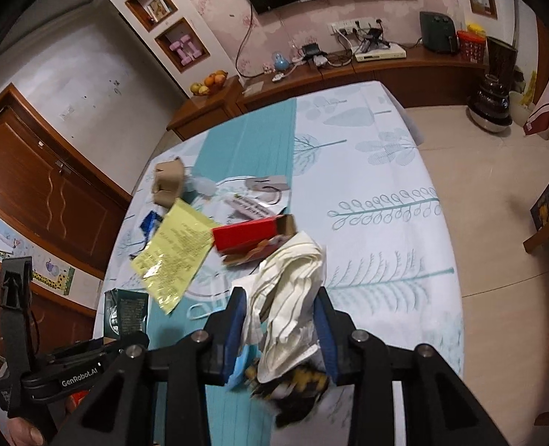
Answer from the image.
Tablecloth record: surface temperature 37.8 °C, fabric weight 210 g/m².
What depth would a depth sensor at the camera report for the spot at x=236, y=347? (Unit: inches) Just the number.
3.1
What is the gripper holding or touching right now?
A crumpled white tissue or piece of plastic, it seems.
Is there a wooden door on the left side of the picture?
Yes, there is a brown wooden door on the left.
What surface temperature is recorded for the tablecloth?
The tablecloth's recorded surface temperature is 37.8 °C.
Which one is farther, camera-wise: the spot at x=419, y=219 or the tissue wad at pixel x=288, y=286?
spot at x=419, y=219
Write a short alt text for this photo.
A black gripper reaches over a cluttered table with a blue and white patterned cloth in a tiled room.
